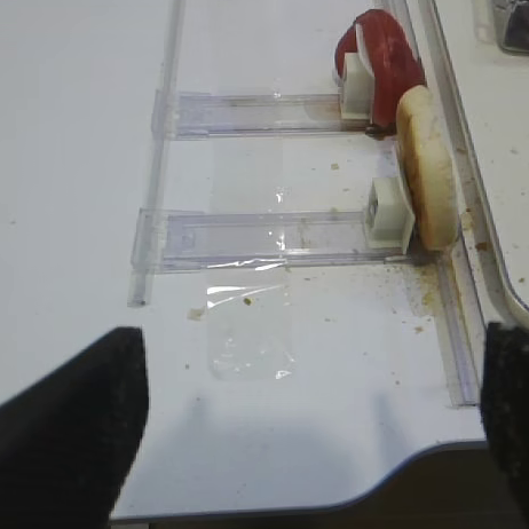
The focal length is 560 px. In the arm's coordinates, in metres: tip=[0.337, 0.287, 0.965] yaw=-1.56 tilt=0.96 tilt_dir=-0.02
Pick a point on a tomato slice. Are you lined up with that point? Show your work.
Tomato slice: at (397, 71)
Spot straight below the gripper: (293, 490)
Error right in the image ~ 0.058 m
Error up in the image ~ 0.221 m
Image right, in the arm's axes = (cos(yaw), sin(yaw)) = (cos(-1.56), sin(-1.56)) = (0.011, -1.000)
Image up, in the arm's axes = (-sin(yaw), cos(yaw)) = (1.000, 0.011)
Move = error right * image right + error up * image up = 0.058 * (0.011, -1.000) + 0.221 * (1.000, 0.011) = (0.222, -0.056) m
Goal = tip + move = (0.337, 0.287) + (0.222, -0.056) = (0.559, 0.231) m
Distance to move = sqrt(0.222**2 + (-0.056)**2) = 0.229 m
Lined up (within 0.02 m)? 0.229 >= 0.02, so no
